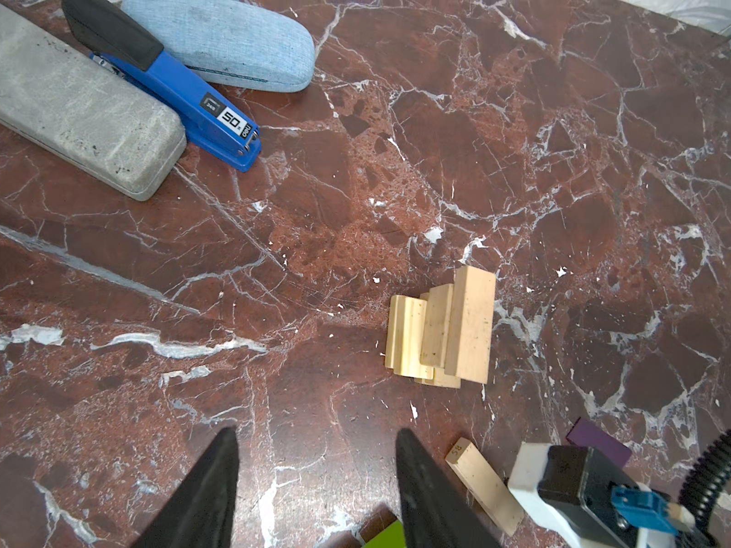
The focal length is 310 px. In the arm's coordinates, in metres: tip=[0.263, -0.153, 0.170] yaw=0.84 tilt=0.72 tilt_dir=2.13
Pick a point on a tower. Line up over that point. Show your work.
Tower: pixel (442, 327)
Spot straight below the gripper: (269, 387)
Error right in the picture ≈ 0.123 m
Error up in the picture ≈ 0.043 m
Picture right, in the arm's axes = (cos(yaw), sin(yaw)) = (cos(0.84), sin(0.84)) = (0.667, 0.745)
Picture up, in the arm's axes = (-sin(yaw), cos(yaw)) = (-0.745, 0.667)
Move = error right · picture right + error up · picture up = 0.123 · (0.667, 0.745) + 0.043 · (-0.745, 0.667) = (0.050, 0.120) m
New position = tip + move = (0.263, -0.153) + (0.050, 0.120) = (0.313, -0.033) m
Length of the move = √(0.050² + 0.120²) = 0.130 m
Lined up to begin with (within 0.02 m)? 0.130 ≥ 0.02, so no
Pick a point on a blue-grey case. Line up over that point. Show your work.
Blue-grey case: pixel (225, 44)
Spot straight below the gripper: (269, 387)
Error right in the picture ≈ -0.047 m
Error up in the picture ≈ 0.258 m
Picture right, in the arm's axes = (cos(yaw), sin(yaw)) = (cos(0.84), sin(0.84)) = (0.667, 0.745)
Picture up, in the arm's axes = (-sin(yaw), cos(yaw)) = (-0.745, 0.667)
Move = error right · picture right + error up · picture up = -0.047 · (0.667, 0.745) + 0.258 · (-0.745, 0.667) = (-0.224, 0.137) m
New position = tip + move = (0.263, -0.153) + (-0.224, 0.137) = (0.039, -0.016) m
Length of the move = √((-0.224)² + 0.137²) = 0.263 m
Lined up to begin with (within 0.02 m)? 0.263 ≥ 0.02, so no
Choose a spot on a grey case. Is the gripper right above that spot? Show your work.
Grey case: pixel (45, 94)
Spot straight below the gripper: (269, 387)
Error right in the picture ≈ -0.166 m
Error up in the picture ≈ 0.194 m
Picture right, in the arm's axes = (cos(yaw), sin(yaw)) = (cos(0.84), sin(0.84)) = (0.667, 0.745)
Picture up, in the arm's axes = (-sin(yaw), cos(yaw)) = (-0.745, 0.667)
Move = error right · picture right + error up · picture up = -0.166 · (0.667, 0.745) + 0.194 · (-0.745, 0.667) = (-0.255, 0.006) m
New position = tip + move = (0.263, -0.153) + (-0.255, 0.006) = (0.008, -0.147) m
Length of the move = √((-0.255)² + 0.006²) = 0.255 m
Lined up (within 0.02 m)? 0.255 ≥ 0.02, so no
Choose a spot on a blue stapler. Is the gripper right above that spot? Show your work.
Blue stapler: pixel (192, 103)
Spot straight below the gripper: (269, 387)
Error right in the picture ≈ -0.068 m
Error up in the picture ≈ 0.198 m
Picture right, in the arm's axes = (cos(yaw), sin(yaw)) = (cos(0.84), sin(0.84)) = (0.667, 0.745)
Picture up, in the arm's axes = (-sin(yaw), cos(yaw)) = (-0.745, 0.667)
Move = error right · picture right + error up · picture up = -0.068 · (0.667, 0.745) + 0.198 · (-0.745, 0.667) = (-0.193, 0.081) m
New position = tip + move = (0.263, -0.153) + (-0.193, 0.081) = (0.070, -0.072) m
Length of the move = √((-0.193)² + 0.081²) = 0.209 m
Lined up (within 0.02 m)? 0.209 ≥ 0.02, so no
